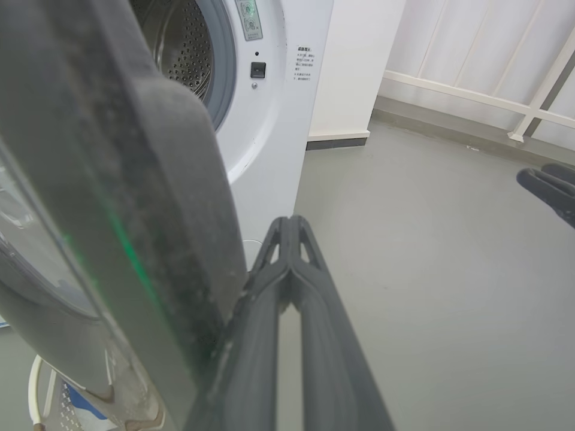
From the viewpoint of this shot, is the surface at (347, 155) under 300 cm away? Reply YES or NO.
YES
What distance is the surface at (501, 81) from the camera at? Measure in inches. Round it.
About 60 in
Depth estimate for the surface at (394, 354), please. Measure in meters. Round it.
About 0.63 m
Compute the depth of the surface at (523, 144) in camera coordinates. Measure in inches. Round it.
About 64 in
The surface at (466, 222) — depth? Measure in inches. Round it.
About 40 in
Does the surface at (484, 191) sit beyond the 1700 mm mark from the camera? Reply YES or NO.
NO
